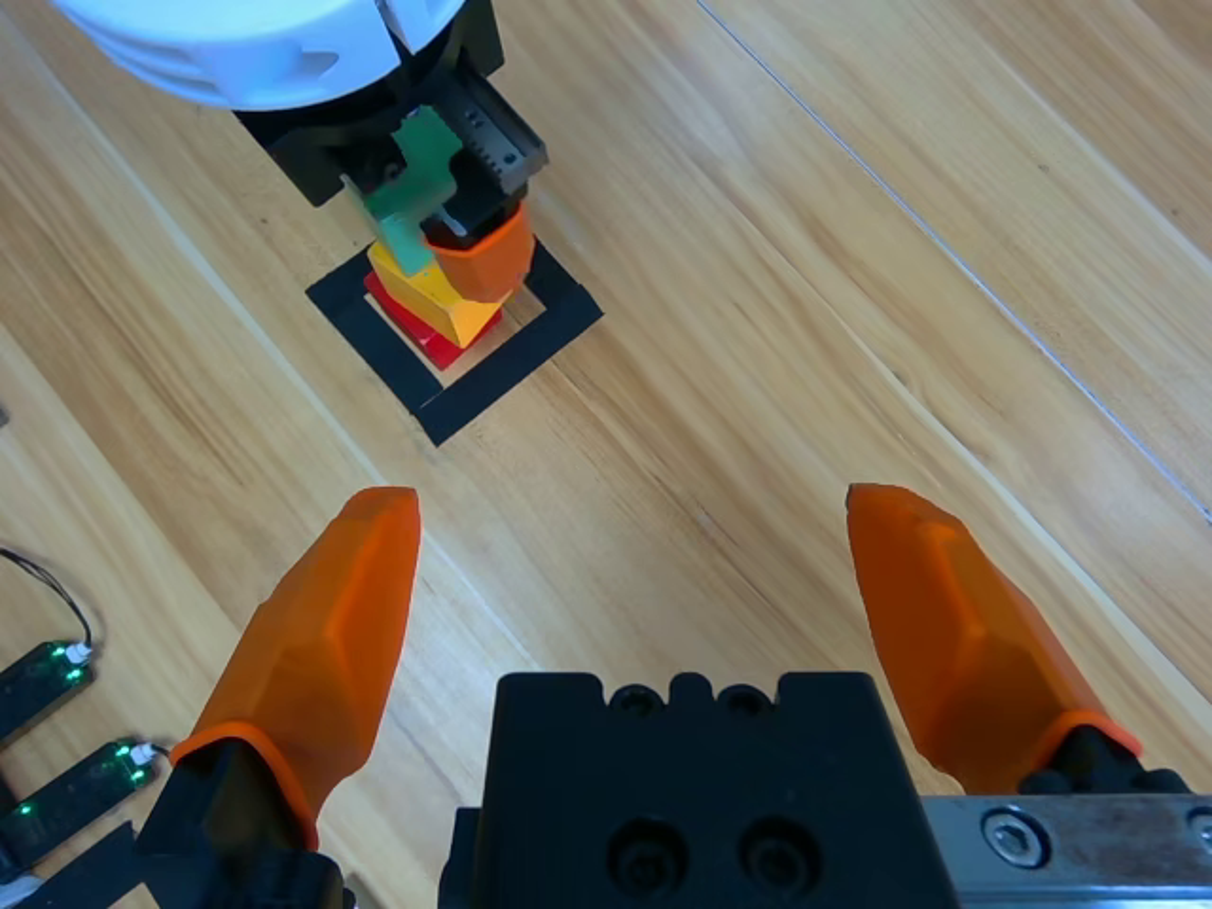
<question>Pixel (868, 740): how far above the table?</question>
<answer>26.5 centimetres</answer>
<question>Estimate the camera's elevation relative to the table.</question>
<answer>34.1 centimetres</answer>
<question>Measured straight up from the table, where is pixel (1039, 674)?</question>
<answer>24.5 centimetres</answer>
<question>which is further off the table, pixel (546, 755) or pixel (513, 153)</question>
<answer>Pixel (546, 755)</answer>
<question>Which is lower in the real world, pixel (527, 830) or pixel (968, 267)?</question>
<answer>Pixel (968, 267)</answer>
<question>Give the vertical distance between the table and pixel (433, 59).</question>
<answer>18.2 centimetres</answer>
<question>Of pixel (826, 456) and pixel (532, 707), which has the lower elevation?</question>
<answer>Pixel (826, 456)</answer>
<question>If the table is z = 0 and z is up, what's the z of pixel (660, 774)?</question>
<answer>26.7 centimetres</answer>
